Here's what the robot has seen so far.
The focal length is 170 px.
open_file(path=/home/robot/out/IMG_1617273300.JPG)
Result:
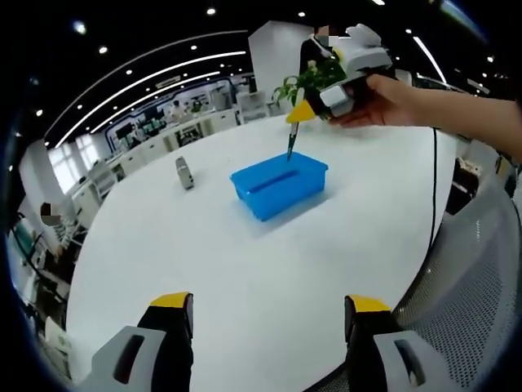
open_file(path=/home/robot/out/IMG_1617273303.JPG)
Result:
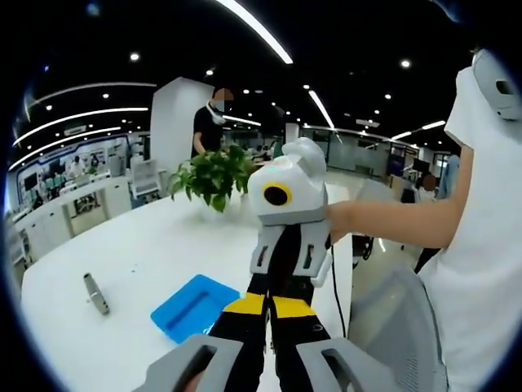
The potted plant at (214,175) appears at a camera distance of 61 cm.
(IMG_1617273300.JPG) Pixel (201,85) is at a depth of 392 cm.
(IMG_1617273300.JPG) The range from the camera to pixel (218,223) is 32 cm.
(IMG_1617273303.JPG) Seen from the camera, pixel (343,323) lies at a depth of 29 cm.
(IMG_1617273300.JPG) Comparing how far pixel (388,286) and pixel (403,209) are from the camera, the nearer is pixel (388,286).
